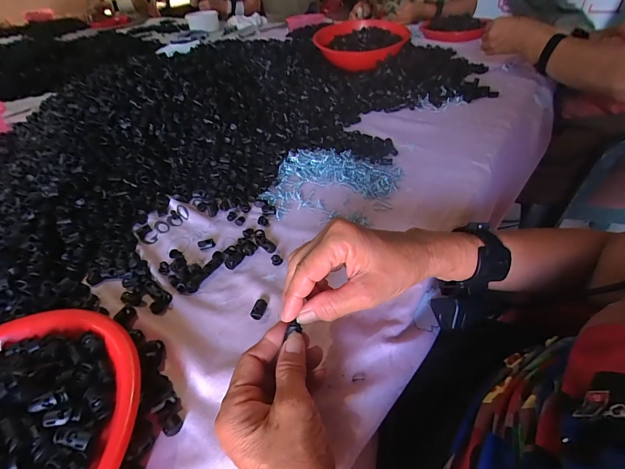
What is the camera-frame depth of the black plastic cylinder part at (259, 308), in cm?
33.8
